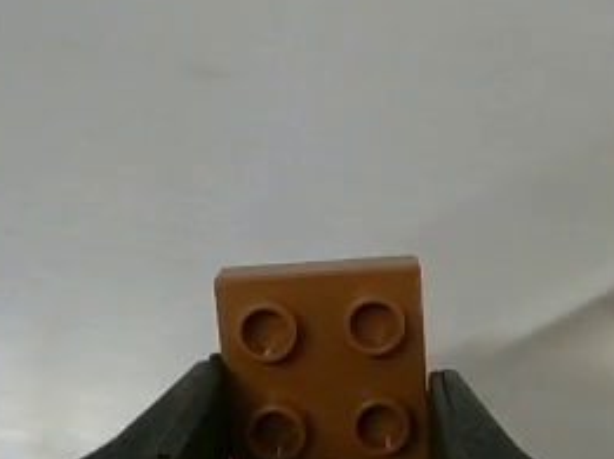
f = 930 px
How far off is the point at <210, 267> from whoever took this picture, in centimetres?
30.4
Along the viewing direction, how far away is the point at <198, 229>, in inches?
12.1
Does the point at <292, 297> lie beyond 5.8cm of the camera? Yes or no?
Yes
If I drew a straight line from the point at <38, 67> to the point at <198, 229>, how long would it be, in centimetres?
7.8
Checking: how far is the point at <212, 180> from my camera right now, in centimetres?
31.1
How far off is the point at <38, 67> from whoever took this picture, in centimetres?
31.8
